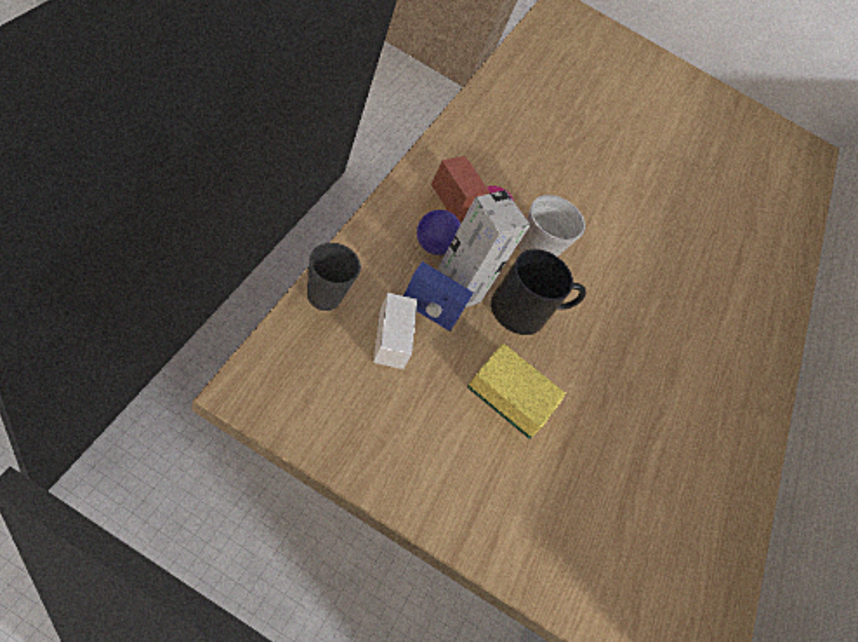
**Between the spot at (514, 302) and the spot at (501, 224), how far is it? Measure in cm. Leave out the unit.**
14

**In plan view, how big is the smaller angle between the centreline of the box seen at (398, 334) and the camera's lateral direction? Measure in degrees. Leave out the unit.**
86

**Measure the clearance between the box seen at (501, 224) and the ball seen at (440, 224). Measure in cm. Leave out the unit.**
2

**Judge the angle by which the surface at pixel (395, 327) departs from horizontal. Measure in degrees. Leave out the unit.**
0

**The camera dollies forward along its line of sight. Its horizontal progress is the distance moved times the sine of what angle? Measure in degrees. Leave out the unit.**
37

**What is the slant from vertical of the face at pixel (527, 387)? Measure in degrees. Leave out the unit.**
90

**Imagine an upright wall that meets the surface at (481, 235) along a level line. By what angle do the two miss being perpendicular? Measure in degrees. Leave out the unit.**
90

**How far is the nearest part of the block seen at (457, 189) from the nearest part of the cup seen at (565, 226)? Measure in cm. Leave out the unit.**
6

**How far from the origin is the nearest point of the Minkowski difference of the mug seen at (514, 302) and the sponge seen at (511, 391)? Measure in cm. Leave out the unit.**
5

